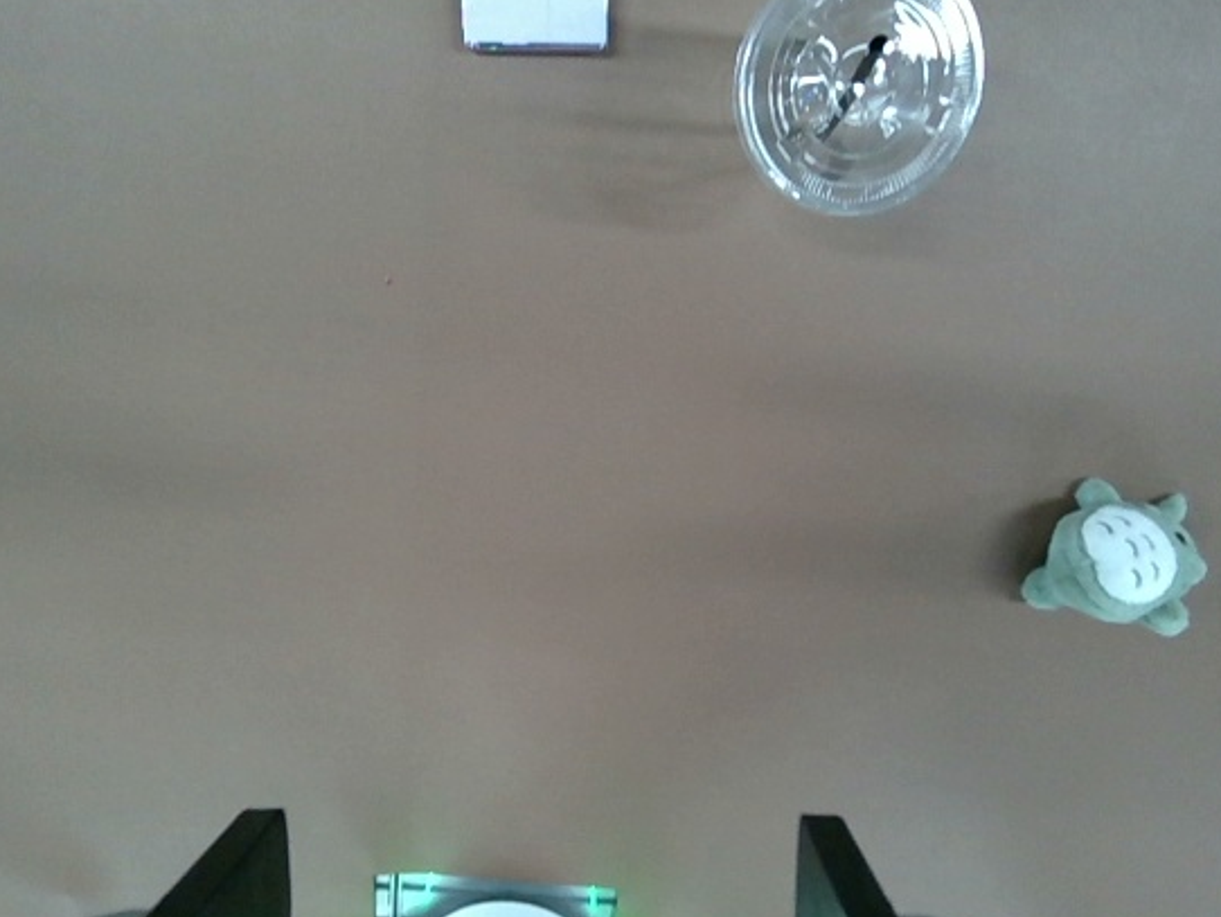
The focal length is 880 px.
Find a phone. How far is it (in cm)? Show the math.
Pixel: (517, 14)
Opposite edges: (462, 14), (607, 14)
Span in pixels = 607 − 462 = 145 px
True span ≈ 7.5 cm
Distance = focal length × true span ÷ span in pixels = 880 × 7.5 ÷ 145 = 45.5 cm
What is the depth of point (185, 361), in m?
0.527
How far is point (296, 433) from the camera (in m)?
0.548
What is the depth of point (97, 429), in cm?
54.3
